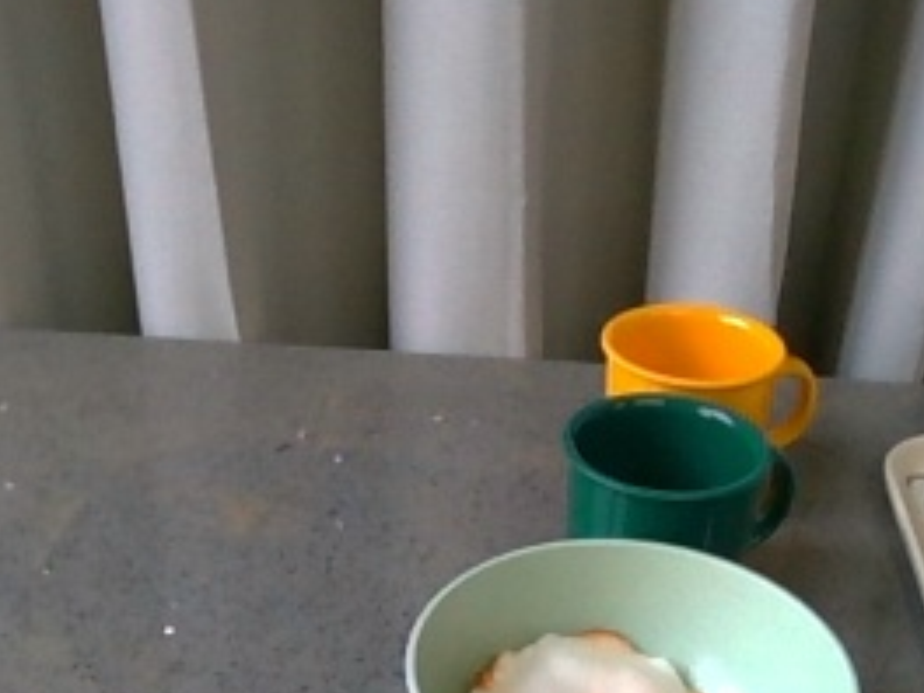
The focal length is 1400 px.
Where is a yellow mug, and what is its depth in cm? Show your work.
Position in the image: (705, 351)
Opposite edges: (603, 331), (818, 395)
Span in the image = sqrt((818 - 603)**2 + (395 - 331)**2) = 224 px
Actual span ~ 10.1 cm
Distance from the camera = focal length * actual span / span in the image = 1400 * 10.1 / 224 = 63.1 cm
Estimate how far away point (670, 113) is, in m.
0.639
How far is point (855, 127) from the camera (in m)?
0.652
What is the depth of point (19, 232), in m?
0.717
